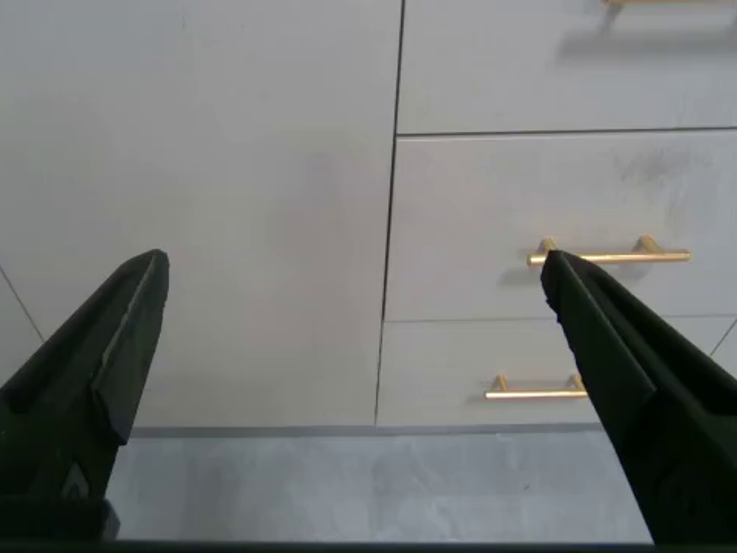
[request] Estimate the camera's range to the drawer fronts seen at (x=508, y=208). Tell me briefly.
[reply] From the lens, the drawer fronts seen at (x=508, y=208) is about 55.6 centimetres away.
[request] Tell me the depth offset from the spot at (x=665, y=33) to the spot at (x=277, y=470). Tell me briefly.
[reply] The depth of the spot at (x=277, y=470) exceeds that of the spot at (x=665, y=33) by 31.5 centimetres.
[request] Give me the range from the camera to the spot at (x=188, y=450). Tell me briefly.
[reply] The estimated depth of the spot at (x=188, y=450) from the camera is 77.4 centimetres.
[request] am i right that the spot at (x=247, y=180) is further from camera than the spot at (x=356, y=472)
Reply YES or NO.
[reply] NO
[request] How far is the drawer fronts seen at (x=508, y=208) away from the spot at (x=665, y=33)? Tell me briefly.
[reply] The drawer fronts seen at (x=508, y=208) and the spot at (x=665, y=33) are 19.9 centimetres apart.
